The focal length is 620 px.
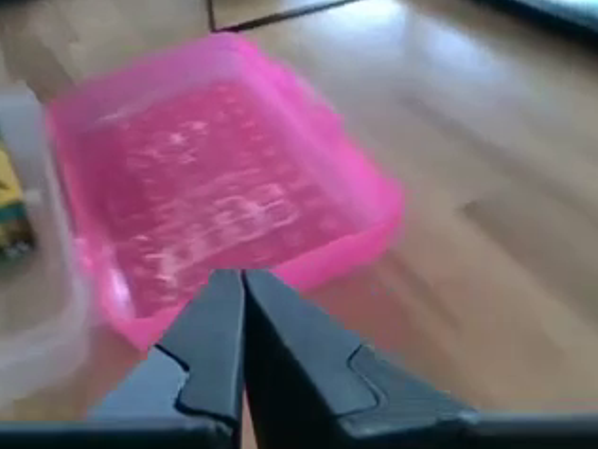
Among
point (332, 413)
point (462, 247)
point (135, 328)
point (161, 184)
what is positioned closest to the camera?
point (332, 413)

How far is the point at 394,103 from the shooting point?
1.337 ft

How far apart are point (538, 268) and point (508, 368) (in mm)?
59

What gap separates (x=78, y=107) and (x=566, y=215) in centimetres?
28.2

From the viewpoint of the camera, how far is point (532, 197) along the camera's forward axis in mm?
332

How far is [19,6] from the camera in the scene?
58.8cm

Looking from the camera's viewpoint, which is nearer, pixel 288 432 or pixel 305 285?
pixel 288 432

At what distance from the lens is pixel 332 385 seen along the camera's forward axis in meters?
0.068

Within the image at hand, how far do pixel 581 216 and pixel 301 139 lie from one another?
143 millimetres

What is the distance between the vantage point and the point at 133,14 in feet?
1.829

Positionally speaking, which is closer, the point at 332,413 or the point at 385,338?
the point at 332,413

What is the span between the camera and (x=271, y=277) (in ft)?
0.336

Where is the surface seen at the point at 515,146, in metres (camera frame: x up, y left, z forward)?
(0.044, -0.118, 0.368)

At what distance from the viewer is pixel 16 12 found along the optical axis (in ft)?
1.898

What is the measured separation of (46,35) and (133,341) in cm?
39.9

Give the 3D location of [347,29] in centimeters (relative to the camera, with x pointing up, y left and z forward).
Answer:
(15.6, -3.7, 50.2)

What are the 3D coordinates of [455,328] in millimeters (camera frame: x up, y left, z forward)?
(-42, -62, 271)

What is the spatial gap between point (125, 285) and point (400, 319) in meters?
0.122

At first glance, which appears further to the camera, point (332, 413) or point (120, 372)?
point (120, 372)

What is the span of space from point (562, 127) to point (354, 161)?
144 millimetres

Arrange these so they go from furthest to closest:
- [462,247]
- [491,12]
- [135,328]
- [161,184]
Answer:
1. [491,12]
2. [161,184]
3. [462,247]
4. [135,328]

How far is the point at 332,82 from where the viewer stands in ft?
1.426

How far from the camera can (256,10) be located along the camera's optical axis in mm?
542
